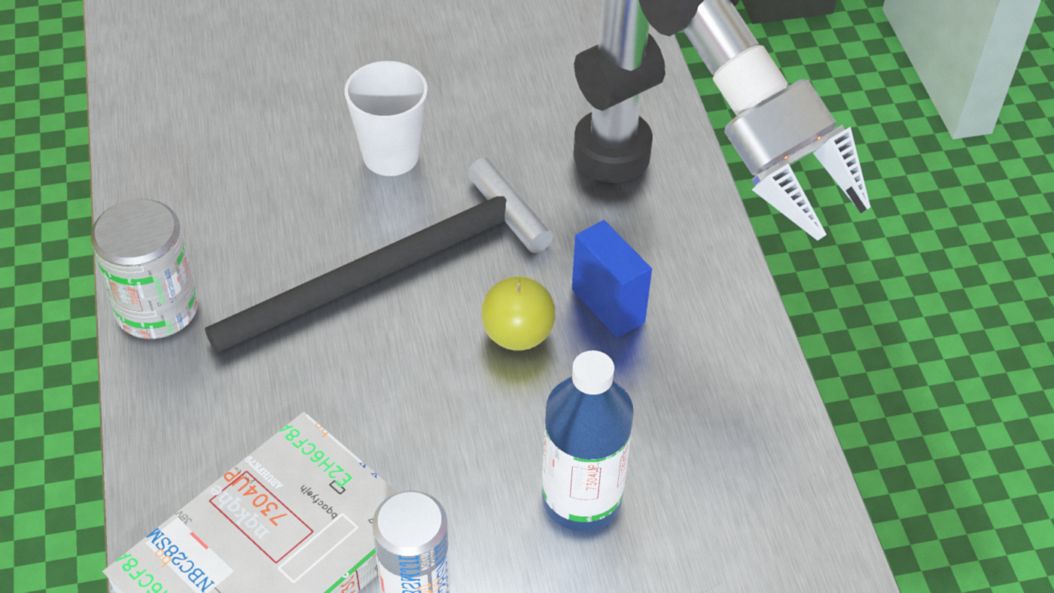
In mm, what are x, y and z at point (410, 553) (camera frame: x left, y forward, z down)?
(81, 1048, 180)

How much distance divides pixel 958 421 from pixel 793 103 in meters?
1.142

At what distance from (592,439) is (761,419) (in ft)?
0.753

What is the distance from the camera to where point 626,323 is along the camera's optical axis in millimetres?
1325

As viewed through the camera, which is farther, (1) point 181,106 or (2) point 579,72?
(1) point 181,106

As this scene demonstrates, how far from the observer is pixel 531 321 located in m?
1.282

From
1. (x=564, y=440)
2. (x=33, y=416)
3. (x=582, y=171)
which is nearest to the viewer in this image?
(x=564, y=440)

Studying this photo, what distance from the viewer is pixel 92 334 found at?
2.261 m

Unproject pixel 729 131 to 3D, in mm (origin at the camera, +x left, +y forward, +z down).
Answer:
(-160, 1181, -131)

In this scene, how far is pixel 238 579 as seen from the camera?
1.142m

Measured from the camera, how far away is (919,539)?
206.5 cm

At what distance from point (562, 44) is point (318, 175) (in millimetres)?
309

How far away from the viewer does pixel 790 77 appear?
2.644 m

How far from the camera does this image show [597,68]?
135.1 cm

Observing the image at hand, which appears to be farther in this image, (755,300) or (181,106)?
(181,106)

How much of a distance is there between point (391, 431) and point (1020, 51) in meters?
1.549

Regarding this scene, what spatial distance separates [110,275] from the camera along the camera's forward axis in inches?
49.57

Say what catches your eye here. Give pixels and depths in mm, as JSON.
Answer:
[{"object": "bottle", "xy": [586, 445], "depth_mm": 1113}, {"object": "cup", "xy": [388, 97], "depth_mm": 1450}]
